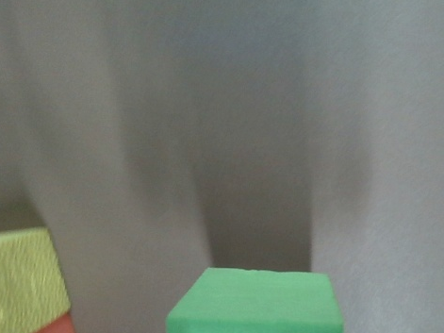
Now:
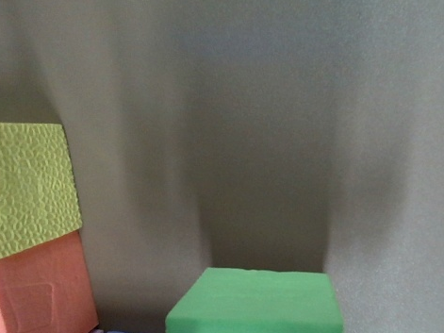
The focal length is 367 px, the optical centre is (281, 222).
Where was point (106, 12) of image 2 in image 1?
[73, 141]
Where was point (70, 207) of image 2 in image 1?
[59, 293]
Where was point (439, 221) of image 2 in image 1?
[354, 276]
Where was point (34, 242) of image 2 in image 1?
[31, 329]
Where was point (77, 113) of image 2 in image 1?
[58, 218]
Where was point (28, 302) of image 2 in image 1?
out of view
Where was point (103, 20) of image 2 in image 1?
[72, 147]
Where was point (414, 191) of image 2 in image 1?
[330, 255]
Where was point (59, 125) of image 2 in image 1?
[45, 230]
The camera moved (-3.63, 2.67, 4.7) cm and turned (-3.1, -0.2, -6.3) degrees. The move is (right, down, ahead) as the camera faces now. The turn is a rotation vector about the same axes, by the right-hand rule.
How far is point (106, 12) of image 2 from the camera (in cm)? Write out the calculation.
In image 1: (73, 141)
Lens distortion: small
Without the rotation = (73, 141) rotated by (3.1, 0.2, 6.3) degrees = (83, 97)
Parallax in y = 97 - 12 = 85 px
Pixels from centre = 97 - 222 = -125 px
Depth = (focal length × move down - pixels from centre × move ahead) / parallax = (367 × 2.67 - (-125) × 4.7) / 85 = (979.89 - (-587.5)) / 85 = 1567.39 / 85 = 18.4 cm
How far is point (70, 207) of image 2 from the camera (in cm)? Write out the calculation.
In image 1: (59, 293)
Lens distortion: small
Without the rotation = (59, 293) rotated by (3.1, 0.2, 6.3) degrees = (57, 248)
Parallax in y = 248 - 207 = 41 px
Pixels from centre = 248 - 222 = 26 px
Depth = (focal length × move down - pixels from centre × move ahead) / parallax = (367 × 2.67 - 26 × 4.7) / 41 = (979.89 - 122.2) / 41 = 857.69 / 41 = 20.9 cm
